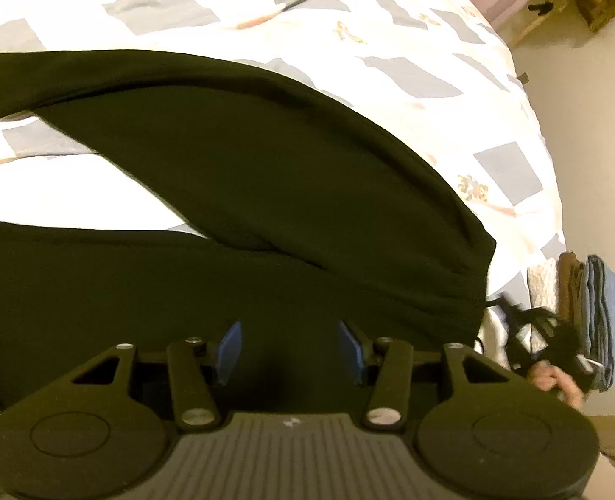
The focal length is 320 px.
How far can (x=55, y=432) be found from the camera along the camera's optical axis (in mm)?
41

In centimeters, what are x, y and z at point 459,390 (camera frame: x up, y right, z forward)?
(-3.5, 3.8, 6.7)

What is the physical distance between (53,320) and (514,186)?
0.73 meters

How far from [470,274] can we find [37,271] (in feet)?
1.69

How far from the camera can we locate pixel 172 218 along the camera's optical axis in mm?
289

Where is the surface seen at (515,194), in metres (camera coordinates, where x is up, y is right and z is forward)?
(0.108, 0.413, 0.517)

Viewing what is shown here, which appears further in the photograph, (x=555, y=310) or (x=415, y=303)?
(x=555, y=310)

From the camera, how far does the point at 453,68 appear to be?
1.737ft

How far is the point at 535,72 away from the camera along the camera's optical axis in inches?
54.48

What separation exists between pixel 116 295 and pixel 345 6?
635 mm

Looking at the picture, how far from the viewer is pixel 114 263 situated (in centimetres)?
24.1

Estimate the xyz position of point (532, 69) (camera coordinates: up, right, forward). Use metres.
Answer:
(1.163, 1.493, 1.395)

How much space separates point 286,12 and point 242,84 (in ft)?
0.77

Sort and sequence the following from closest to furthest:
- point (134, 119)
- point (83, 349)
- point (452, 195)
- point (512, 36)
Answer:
point (83, 349)
point (134, 119)
point (452, 195)
point (512, 36)

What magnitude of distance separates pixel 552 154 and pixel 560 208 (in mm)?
1143

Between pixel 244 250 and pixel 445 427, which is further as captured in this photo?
pixel 244 250

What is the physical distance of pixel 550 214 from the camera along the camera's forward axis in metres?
0.56

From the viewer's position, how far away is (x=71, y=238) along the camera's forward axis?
0.23m

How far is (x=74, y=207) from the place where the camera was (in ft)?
0.81

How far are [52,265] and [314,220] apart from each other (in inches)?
10.51

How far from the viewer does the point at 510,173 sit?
0.51 meters

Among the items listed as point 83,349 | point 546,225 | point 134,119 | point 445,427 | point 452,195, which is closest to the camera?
point 445,427

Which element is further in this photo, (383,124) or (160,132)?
(383,124)
